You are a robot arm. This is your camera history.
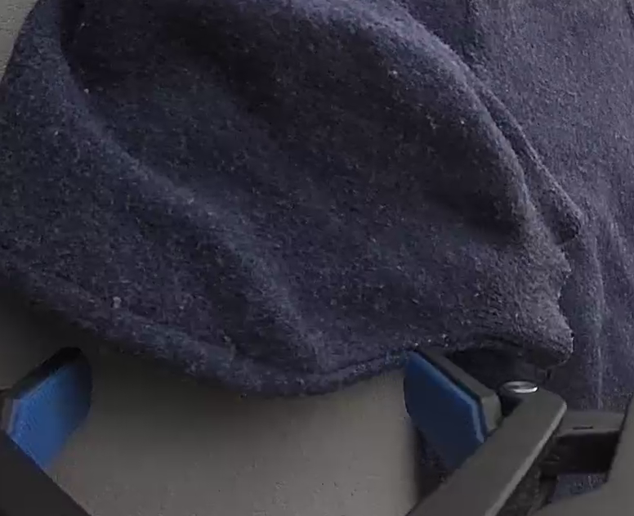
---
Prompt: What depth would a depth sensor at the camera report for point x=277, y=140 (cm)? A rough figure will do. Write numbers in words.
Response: Eighteen centimetres.

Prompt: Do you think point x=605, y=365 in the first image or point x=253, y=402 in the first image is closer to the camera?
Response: Point x=253, y=402 in the first image.

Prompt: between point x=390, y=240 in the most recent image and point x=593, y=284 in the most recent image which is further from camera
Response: Point x=593, y=284 in the most recent image.

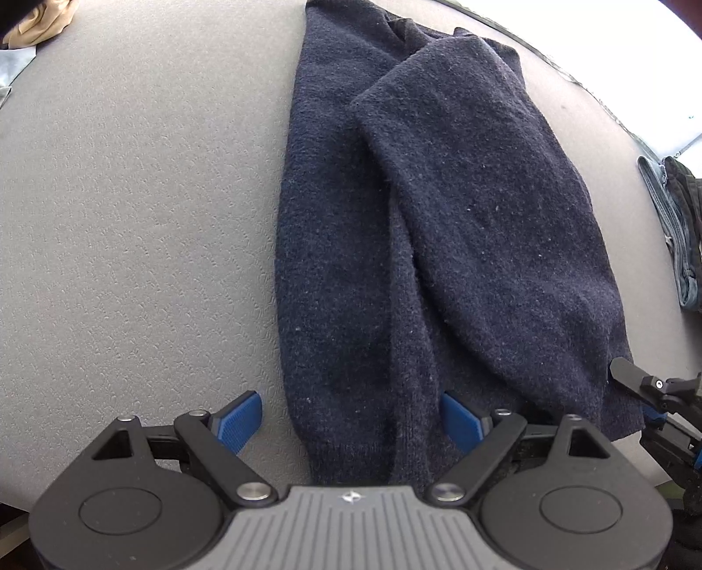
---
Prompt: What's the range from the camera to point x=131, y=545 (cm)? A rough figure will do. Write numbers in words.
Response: Four centimetres.

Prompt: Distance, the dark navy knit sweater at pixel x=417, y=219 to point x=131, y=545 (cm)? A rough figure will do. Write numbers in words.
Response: Fourteen centimetres.

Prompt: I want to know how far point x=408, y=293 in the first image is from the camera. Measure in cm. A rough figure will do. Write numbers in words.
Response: Nineteen centimetres.

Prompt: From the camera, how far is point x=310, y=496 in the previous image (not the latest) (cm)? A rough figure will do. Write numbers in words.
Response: Nineteen centimetres.

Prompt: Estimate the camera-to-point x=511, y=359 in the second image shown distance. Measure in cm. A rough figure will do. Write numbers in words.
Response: Fourteen centimetres.

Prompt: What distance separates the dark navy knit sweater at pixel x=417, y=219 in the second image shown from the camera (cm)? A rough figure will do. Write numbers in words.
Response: Thirteen centimetres.

